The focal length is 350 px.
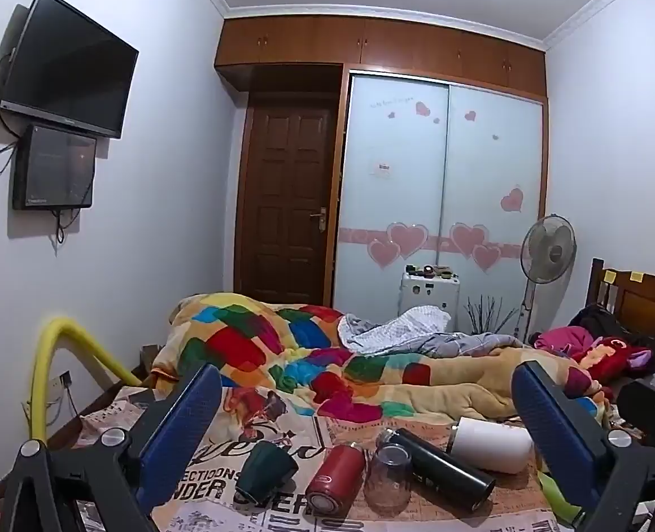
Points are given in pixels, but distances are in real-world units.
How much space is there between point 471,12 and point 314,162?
6.180 feet

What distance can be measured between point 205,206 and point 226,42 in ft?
4.554

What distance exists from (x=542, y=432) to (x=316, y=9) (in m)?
2.946

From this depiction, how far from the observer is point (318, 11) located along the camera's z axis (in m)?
2.188

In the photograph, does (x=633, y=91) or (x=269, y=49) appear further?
(x=269, y=49)

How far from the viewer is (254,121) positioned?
10.067 ft

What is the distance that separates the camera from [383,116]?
2353 mm

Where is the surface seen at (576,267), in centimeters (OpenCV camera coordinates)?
(159.7, 1.0, 182.8)

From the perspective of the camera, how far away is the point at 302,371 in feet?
3.488

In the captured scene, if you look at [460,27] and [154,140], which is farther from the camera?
[460,27]

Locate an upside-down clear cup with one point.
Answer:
(388, 478)

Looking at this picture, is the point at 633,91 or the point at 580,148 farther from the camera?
the point at 580,148

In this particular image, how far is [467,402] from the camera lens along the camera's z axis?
0.838 meters

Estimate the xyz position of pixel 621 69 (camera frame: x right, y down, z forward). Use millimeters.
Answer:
(1601, -1127, 1170)

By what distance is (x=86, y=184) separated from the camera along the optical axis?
1.189 meters

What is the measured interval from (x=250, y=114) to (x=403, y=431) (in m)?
3.179

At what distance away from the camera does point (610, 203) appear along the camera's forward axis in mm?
1454

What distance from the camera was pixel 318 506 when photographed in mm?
418
